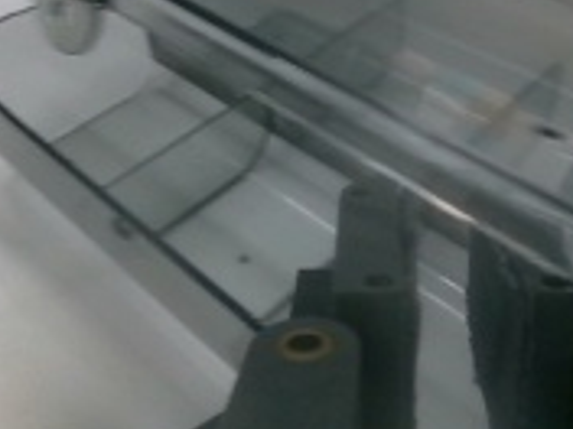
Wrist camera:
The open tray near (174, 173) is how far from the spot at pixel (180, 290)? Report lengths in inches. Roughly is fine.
3 inches
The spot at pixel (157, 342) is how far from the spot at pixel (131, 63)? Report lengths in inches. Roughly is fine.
4 inches
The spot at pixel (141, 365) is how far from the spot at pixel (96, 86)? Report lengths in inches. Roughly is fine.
4 inches
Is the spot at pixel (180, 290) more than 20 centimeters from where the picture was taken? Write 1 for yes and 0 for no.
0
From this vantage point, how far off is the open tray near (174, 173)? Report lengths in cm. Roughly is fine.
21 centimeters
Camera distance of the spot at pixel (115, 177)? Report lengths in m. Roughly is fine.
0.22 meters
